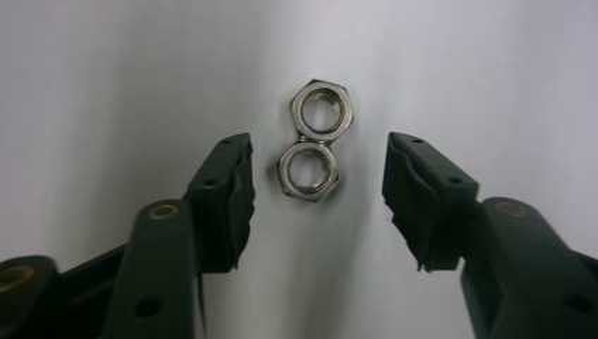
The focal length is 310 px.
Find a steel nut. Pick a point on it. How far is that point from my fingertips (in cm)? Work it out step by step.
Where the fingertips would meet: pixel (326, 175), depth ≈ 11.2 cm
Steel nut: pixel (310, 194), depth ≈ 11.2 cm
Ahead = object depth - fingertip depth = 11.2 - 11.2 = 0.0 cm
Right of the fingertips ≈ -0.6 cm
Down from the fingertips ≈ 0.7 cm
Total distance = sqrt(ahead^2 + right^2 + down^2) = sqrt(0.0^2 + (-0.6)^2 + 0.7^2) = 0.9 cm
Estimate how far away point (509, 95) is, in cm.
12.4
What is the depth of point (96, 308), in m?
0.061
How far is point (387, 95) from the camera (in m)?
0.122
